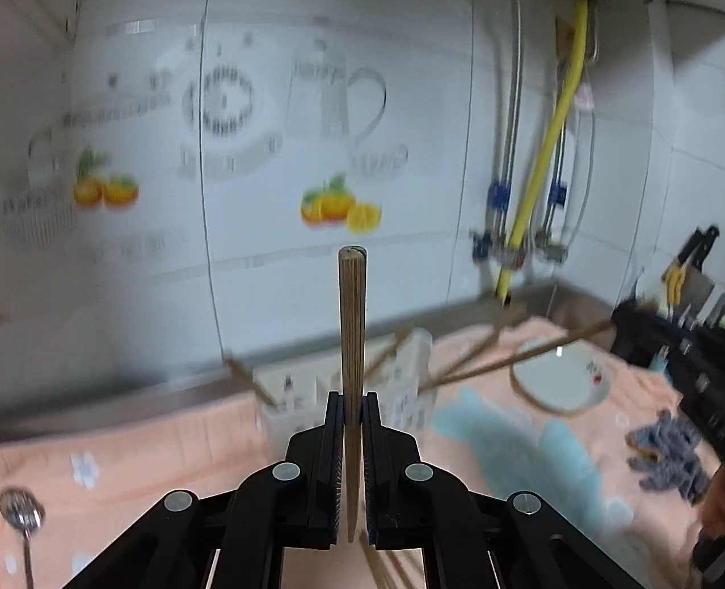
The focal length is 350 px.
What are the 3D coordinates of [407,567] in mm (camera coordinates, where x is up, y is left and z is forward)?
(-264, -46, 263)

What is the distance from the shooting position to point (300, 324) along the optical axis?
1.342 ft

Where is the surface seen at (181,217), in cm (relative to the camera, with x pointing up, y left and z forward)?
(7.4, 16.8, 29.0)

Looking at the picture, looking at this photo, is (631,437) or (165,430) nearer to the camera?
(165,430)

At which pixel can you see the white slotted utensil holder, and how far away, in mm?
[407,395], 332 mm

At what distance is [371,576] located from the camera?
0.830 ft

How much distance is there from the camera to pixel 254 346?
15.25 inches

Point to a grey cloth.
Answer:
(661, 452)

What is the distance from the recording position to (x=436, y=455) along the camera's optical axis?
401mm

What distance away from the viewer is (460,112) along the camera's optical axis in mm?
400

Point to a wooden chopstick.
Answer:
[351,311]

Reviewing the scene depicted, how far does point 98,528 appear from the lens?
237 mm

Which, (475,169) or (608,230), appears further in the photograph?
(608,230)

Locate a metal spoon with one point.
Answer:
(22, 521)

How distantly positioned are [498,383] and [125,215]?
56.0 centimetres

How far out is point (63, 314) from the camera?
0.25 m

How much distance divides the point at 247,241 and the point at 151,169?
0.12 m

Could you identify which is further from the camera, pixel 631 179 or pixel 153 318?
pixel 631 179

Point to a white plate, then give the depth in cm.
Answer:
(560, 378), 52.2 cm

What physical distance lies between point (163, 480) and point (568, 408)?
0.56 m

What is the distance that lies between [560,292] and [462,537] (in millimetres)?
718

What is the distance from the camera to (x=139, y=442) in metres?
0.30
